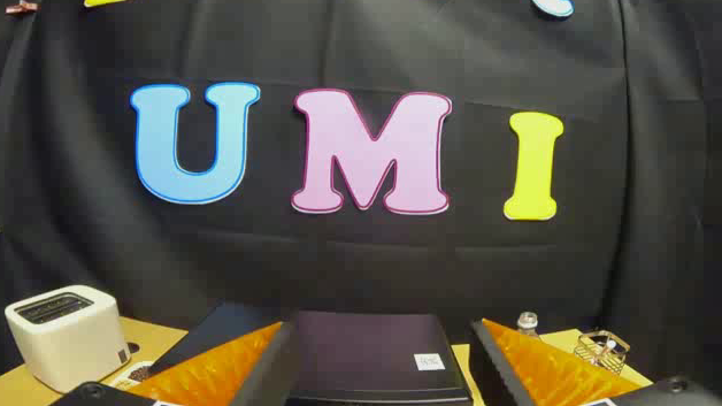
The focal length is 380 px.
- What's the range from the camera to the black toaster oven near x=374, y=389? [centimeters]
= 32
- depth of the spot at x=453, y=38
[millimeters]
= 880
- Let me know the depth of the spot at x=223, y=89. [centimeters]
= 81
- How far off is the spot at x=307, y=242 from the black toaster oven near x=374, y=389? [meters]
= 0.57
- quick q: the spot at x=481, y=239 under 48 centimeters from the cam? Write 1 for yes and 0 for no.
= 0
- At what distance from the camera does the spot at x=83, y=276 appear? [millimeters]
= 777
